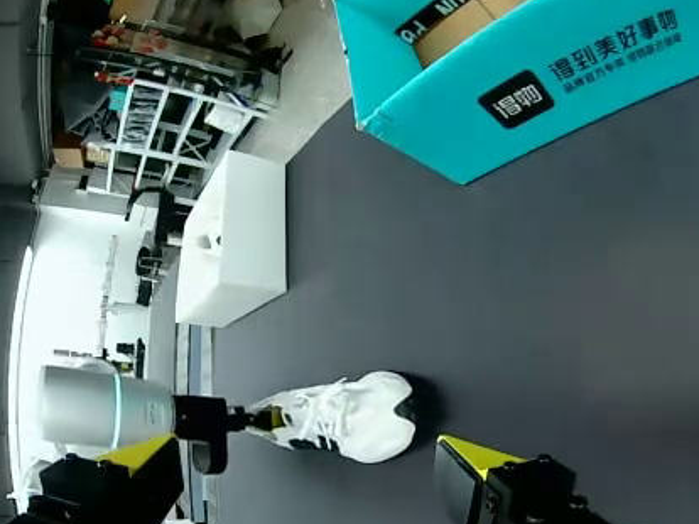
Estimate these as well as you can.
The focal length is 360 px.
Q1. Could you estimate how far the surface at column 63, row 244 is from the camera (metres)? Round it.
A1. approx. 3.79 m

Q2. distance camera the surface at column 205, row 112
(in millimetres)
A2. approx. 3636 mm

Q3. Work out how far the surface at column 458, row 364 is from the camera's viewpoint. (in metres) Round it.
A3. approx. 0.35 m

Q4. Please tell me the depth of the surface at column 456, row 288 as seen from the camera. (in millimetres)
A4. approx. 378 mm

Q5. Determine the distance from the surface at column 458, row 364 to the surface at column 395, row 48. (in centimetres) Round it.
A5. approx. 42 cm

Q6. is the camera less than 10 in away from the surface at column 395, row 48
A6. no

